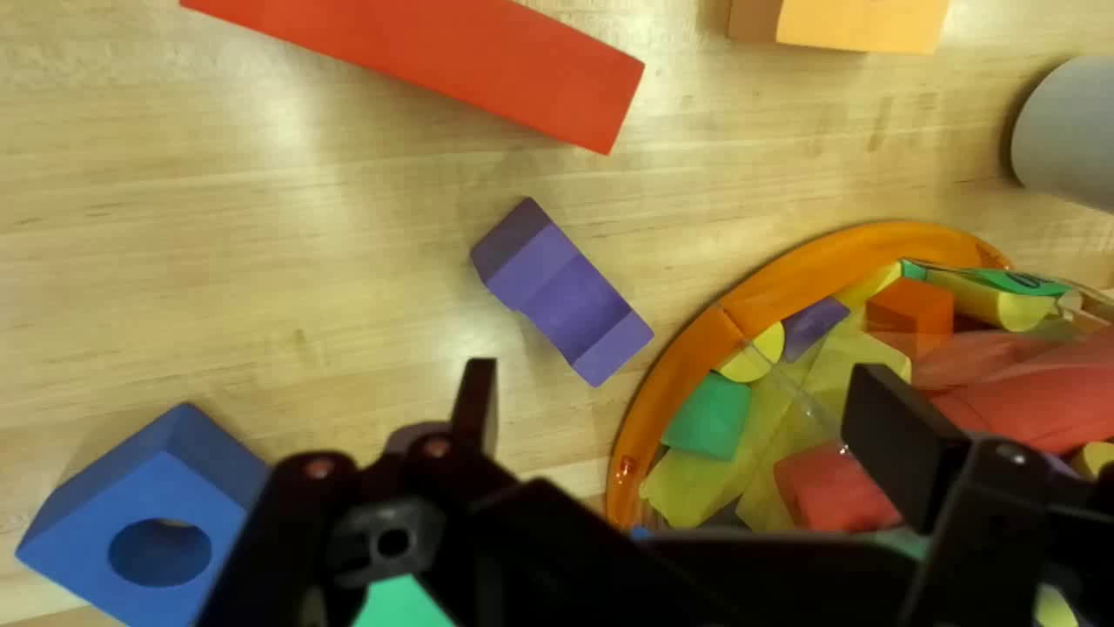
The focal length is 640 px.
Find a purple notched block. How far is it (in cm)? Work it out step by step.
Pixel: (567, 296)
Edges: (494, 226), (622, 366)
Apparent size = √((622 − 494)² + (366 − 226)²) = 190 px
True size ≈ 8.5 cm
Distance = focal length × true size ÷ apparent size = 640 × 8.5 ÷ 190 = 28.6 cm
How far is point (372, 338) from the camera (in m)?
0.29
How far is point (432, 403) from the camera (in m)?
0.32
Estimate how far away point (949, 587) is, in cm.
7.5
